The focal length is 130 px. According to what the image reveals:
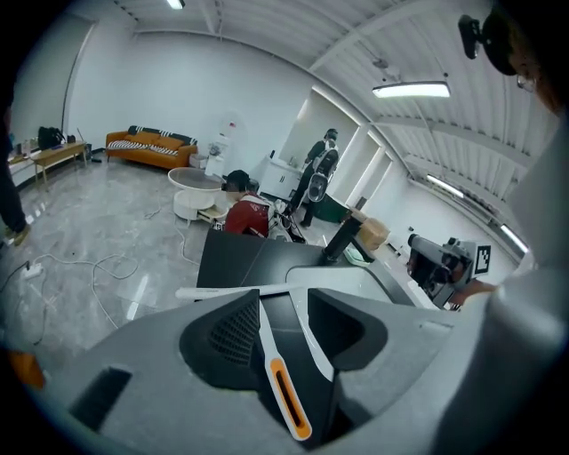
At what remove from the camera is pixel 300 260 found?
0.381m

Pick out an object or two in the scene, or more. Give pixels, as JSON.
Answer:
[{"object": "orange grip", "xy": [287, 400]}]

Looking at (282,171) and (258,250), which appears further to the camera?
(282,171)

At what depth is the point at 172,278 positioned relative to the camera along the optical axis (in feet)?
2.685

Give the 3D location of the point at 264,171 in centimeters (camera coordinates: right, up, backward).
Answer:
(-36.3, 100.1, -243.8)

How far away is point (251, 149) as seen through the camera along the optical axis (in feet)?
8.052

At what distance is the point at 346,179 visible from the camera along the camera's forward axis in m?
3.596

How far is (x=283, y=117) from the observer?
2.245 metres

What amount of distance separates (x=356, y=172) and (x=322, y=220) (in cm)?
191.8

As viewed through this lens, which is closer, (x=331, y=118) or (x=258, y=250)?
(x=258, y=250)

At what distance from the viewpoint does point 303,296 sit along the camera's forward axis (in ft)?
0.944

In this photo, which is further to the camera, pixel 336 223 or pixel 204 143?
pixel 336 223

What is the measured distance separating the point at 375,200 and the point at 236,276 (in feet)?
17.152

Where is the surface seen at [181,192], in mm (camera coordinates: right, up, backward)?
(-1143, 353, -1281)

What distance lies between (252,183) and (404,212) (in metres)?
5.361

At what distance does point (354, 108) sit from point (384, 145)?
1491 millimetres

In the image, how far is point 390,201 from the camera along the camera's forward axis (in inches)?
170.58

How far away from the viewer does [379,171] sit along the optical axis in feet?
11.942
